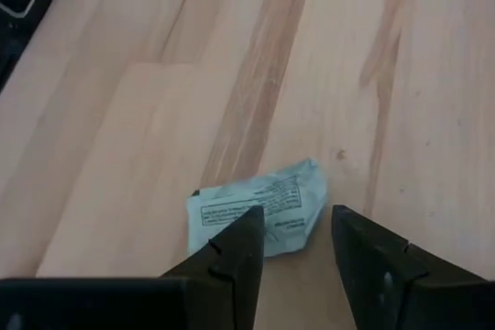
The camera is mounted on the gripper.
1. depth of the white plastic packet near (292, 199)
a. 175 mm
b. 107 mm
b
